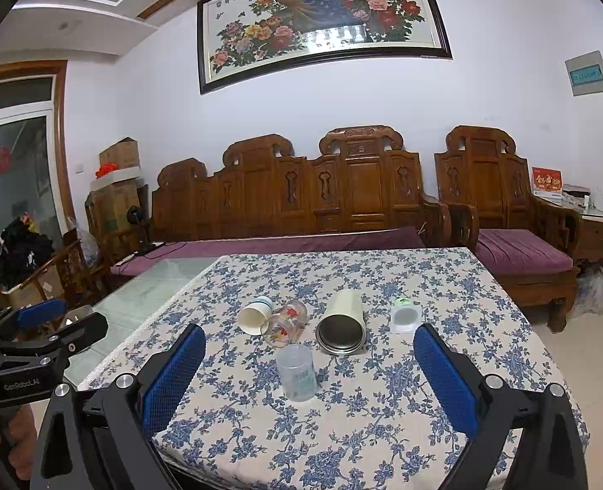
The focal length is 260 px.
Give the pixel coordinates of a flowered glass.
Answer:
(285, 323)

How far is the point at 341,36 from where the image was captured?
1.288 meters

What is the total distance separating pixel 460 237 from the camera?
0.996m

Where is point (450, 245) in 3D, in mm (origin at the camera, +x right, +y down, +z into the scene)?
(591, -3, 907)

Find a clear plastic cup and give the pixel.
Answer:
[297, 372]

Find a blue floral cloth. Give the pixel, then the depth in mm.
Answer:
(353,413), 320 mm

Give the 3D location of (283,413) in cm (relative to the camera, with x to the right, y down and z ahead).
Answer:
(-3.0, 26.0, 33.8)

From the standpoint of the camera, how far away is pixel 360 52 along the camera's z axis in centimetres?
130.1

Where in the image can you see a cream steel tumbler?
[343,323]

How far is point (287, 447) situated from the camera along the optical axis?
0.904ft

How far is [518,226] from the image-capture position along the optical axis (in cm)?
120.7

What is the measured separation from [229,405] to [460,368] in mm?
397

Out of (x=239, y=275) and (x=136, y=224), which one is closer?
(x=239, y=275)

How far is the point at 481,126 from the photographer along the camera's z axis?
123.6cm

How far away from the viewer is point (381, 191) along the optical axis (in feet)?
4.887

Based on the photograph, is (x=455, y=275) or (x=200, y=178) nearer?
(x=455, y=275)

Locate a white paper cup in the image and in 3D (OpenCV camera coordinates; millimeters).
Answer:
(255, 316), at (-101, 155, 537)

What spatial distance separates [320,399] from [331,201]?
1341 mm

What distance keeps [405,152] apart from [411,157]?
4.9 centimetres

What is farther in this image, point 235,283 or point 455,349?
point 235,283

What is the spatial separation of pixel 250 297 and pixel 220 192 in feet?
4.241

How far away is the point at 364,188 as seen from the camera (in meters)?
1.519
